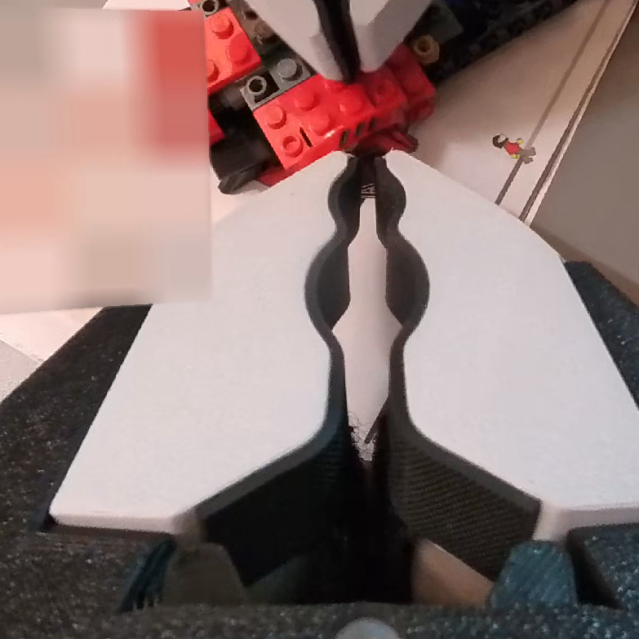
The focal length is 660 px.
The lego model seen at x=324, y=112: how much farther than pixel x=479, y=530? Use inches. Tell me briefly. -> Approximately 2.6 inches.
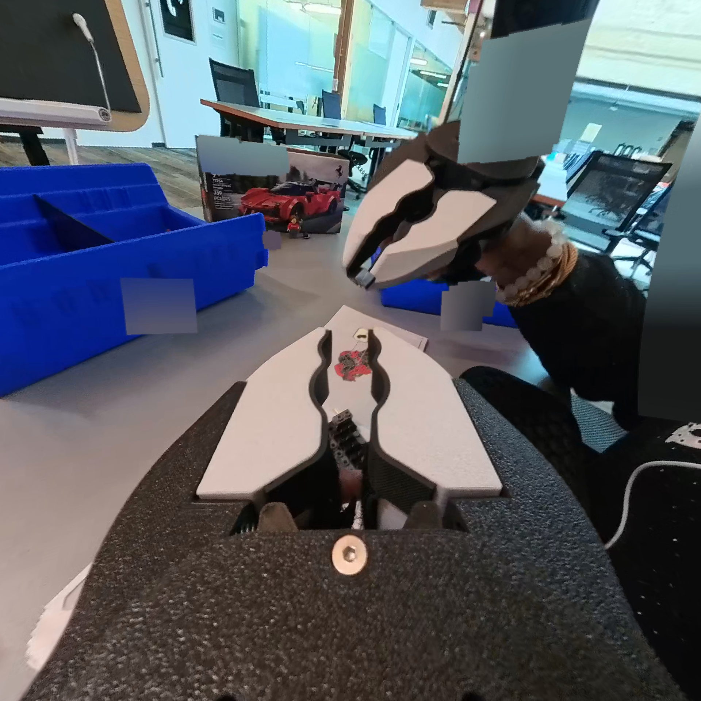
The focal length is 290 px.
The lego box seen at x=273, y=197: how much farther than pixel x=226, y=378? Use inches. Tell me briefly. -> Approximately 10.9 inches.
